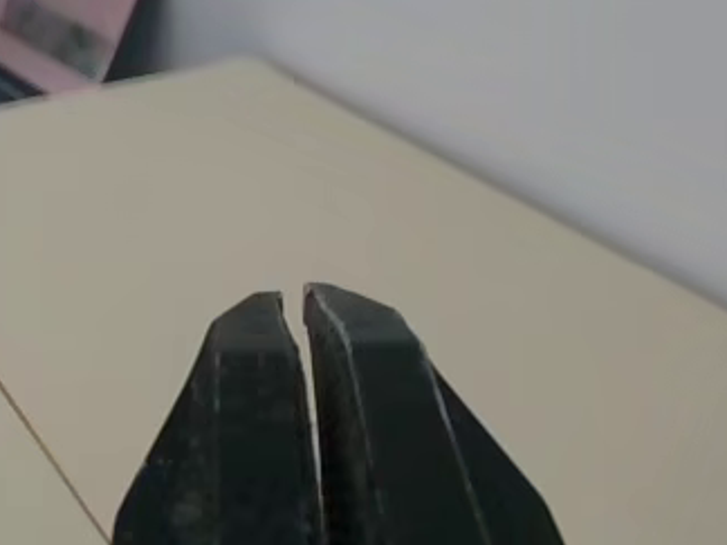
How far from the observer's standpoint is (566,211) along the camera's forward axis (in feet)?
2.199

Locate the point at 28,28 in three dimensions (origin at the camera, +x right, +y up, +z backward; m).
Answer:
(-0.376, 0.275, -0.928)

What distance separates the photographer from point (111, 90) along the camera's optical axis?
0.781 m

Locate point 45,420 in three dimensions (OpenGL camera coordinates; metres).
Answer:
(-0.150, -0.071, -0.399)

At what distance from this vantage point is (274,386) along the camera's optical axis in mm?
74

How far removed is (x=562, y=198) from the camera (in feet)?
2.199

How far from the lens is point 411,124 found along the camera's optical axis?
0.757 m

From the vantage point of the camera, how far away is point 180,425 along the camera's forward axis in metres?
0.072

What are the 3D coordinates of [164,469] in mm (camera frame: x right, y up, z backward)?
(-16, -16, -68)

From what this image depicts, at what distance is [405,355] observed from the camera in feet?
0.262

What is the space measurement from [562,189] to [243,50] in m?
0.377

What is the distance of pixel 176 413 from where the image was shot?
7.3 cm

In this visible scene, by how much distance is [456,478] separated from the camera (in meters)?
0.070
